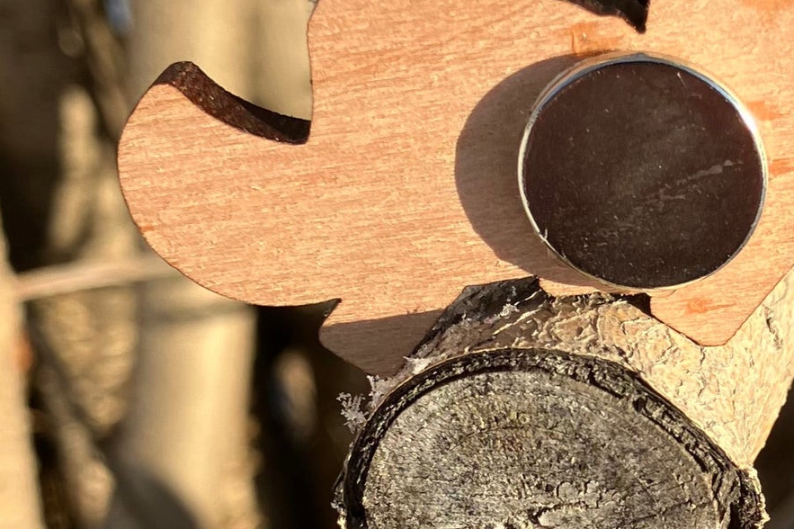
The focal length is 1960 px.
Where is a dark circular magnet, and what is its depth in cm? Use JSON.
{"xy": [643, 171], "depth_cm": 15.3}
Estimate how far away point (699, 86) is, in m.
0.153
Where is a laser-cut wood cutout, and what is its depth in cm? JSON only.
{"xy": [726, 4], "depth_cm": 15.3}
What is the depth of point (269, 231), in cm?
16.0
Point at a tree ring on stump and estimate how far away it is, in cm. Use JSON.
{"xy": [556, 513], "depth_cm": 16.3}
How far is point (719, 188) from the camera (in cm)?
15.5
